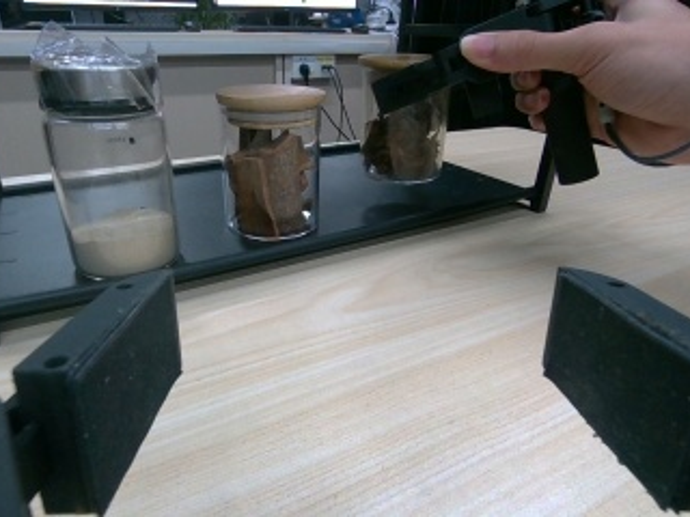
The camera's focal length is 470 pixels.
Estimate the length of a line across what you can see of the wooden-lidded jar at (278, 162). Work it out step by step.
Actual size ~ 5.8 cm
Edges: (225, 162), (318, 162)
Size in pixels = 318 - 225 = 93 px
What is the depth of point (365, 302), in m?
0.255
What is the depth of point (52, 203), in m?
0.351
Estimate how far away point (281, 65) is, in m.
1.647
